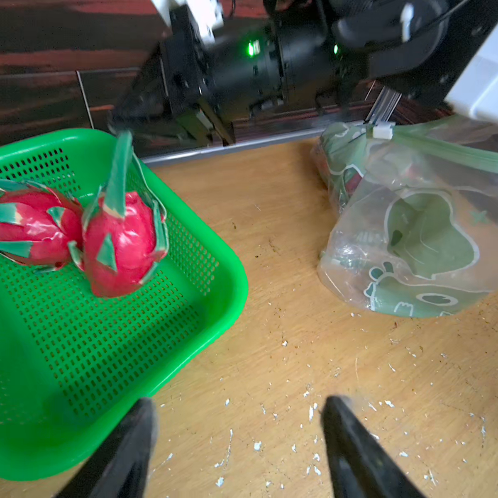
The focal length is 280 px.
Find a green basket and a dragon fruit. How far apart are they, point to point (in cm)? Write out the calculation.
Green basket: at (47, 358), depth ≈ 32.1 cm
Dragon fruit: at (124, 229), depth ≈ 29.3 cm
Gap in the image plane ≈ 17.1 cm
Depth gap = 32.1 - 29.3 = 2.8 cm
Total distance = sqrt(gap in the image plane^2 + depth gap^2) = sqrt(17.1^2 + 2.8^2) = 17.3 cm
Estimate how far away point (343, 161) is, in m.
0.476
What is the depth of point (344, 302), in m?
0.424
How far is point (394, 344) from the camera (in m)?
0.396
